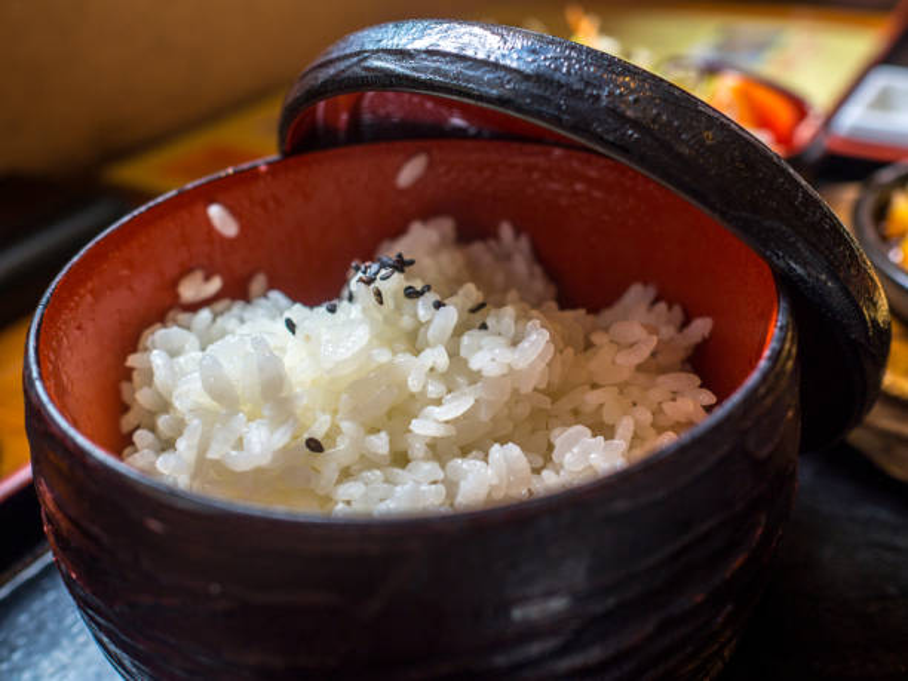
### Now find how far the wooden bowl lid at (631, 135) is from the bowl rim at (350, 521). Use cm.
Just about 8.2 centimeters.

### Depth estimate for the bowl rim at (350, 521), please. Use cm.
19.0 centimeters.

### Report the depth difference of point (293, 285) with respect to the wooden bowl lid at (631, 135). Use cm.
Close to 7.9 centimeters.

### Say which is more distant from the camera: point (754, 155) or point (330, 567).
Looks like point (754, 155).

